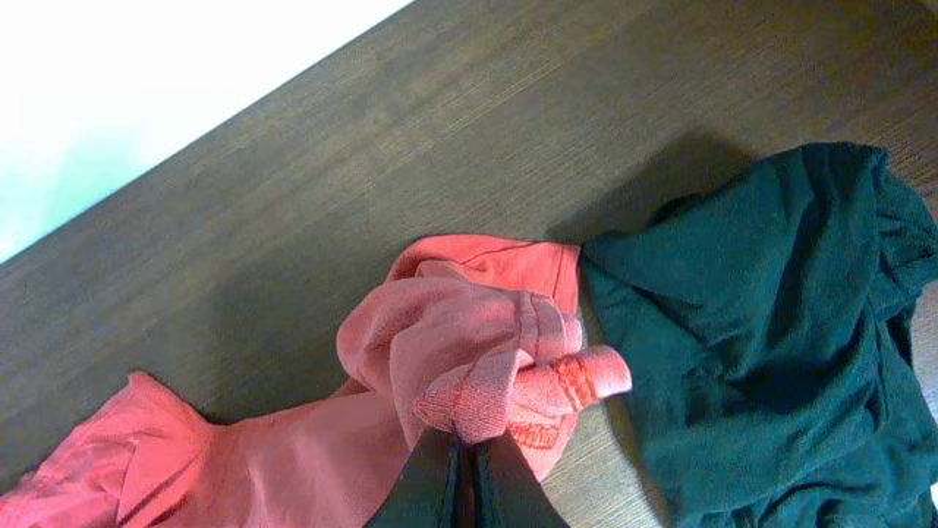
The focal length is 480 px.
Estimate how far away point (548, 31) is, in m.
0.459
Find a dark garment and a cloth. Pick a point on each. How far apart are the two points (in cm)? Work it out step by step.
Dark garment: at (754, 298), depth ~ 32.8 cm
Cloth: at (460, 339), depth ~ 13.2 cm
Offset across the image ~ 20.2 cm
Depth offset = 32.8 - 13.2 = 19.6 cm
Distance = sqrt(offset across the image**2 + depth offset**2) = sqrt(20.2**2 + 19.6**2) = 28.1 cm
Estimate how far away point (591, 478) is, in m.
0.379
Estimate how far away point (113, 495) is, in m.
0.406
